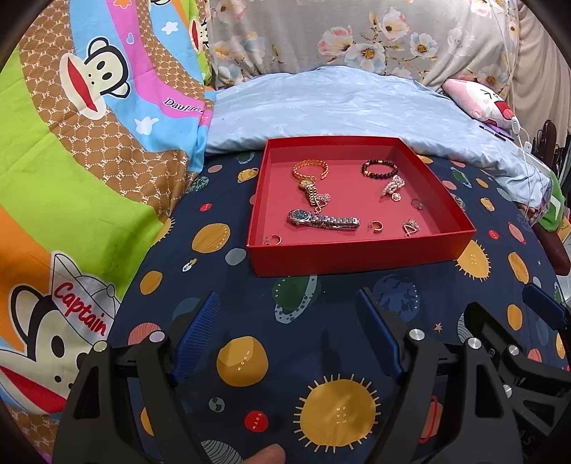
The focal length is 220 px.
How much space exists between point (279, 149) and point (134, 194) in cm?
25.0

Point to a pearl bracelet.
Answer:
[393, 187]

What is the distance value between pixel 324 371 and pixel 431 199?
257 millimetres

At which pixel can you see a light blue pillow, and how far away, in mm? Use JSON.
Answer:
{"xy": [339, 107], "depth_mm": 509}

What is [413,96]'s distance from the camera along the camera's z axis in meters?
0.693

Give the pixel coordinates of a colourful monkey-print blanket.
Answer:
(71, 161)

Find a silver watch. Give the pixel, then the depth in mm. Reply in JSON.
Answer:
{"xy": [323, 220], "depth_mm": 256}

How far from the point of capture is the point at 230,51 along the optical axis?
0.808m

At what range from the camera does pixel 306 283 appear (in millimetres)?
212

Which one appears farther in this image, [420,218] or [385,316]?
[420,218]

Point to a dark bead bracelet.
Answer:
(379, 168)

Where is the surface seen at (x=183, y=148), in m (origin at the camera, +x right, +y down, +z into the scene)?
(-0.184, -0.150, 0.344)

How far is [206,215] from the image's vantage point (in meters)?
0.300

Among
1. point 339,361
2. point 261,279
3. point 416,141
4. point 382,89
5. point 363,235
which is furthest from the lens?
point 382,89

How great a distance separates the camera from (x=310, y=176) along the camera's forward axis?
0.327 meters

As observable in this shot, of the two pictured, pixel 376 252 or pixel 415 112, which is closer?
pixel 376 252

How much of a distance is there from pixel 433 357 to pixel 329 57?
4.028 feet

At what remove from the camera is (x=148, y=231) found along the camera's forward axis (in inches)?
10.75

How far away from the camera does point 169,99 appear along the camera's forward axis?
438mm

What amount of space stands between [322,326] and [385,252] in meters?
0.089

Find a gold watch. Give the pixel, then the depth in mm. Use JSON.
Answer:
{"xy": [312, 193], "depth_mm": 293}

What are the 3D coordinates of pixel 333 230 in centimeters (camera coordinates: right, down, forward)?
(5.6, -0.2, 25.7)

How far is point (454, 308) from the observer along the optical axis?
0.167 metres
